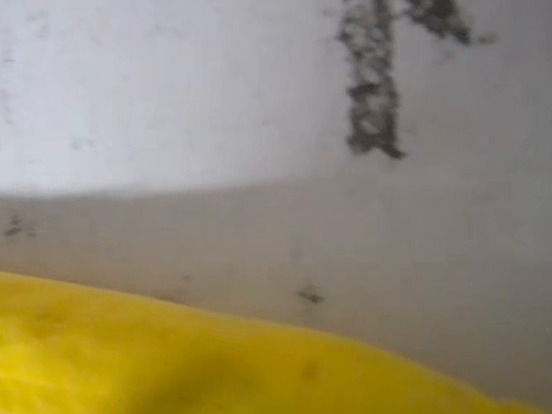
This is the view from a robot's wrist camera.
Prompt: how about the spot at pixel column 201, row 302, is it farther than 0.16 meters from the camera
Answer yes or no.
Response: No.

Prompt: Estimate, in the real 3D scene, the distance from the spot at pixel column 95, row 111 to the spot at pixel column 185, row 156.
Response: 0.028 meters.

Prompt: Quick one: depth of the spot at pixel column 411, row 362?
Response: 0.101 meters.

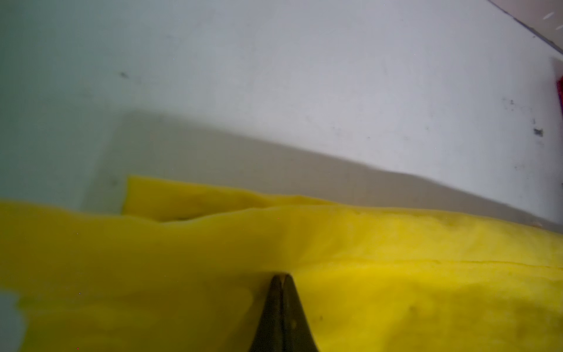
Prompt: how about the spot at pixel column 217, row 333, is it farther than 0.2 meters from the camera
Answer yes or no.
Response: No.

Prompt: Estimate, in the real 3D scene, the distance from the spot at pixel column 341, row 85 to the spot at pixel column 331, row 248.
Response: 0.096 meters.

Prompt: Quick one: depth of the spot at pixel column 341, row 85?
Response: 0.131 meters.

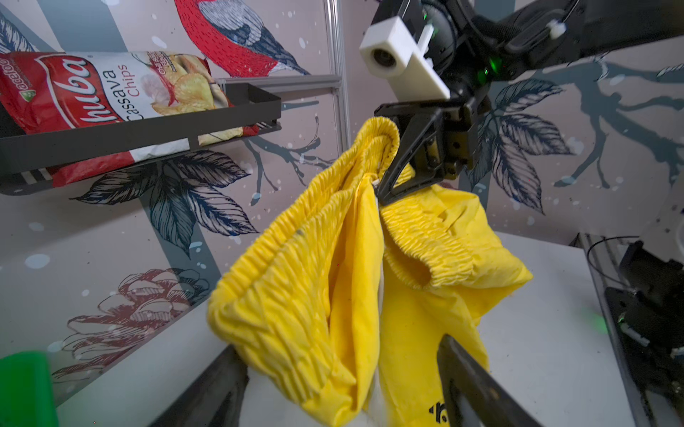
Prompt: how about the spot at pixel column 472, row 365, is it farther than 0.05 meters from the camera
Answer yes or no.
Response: Yes.

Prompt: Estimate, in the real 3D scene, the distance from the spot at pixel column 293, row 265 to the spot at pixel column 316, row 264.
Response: 0.015 meters.

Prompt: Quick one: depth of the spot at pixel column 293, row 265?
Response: 0.095 meters.

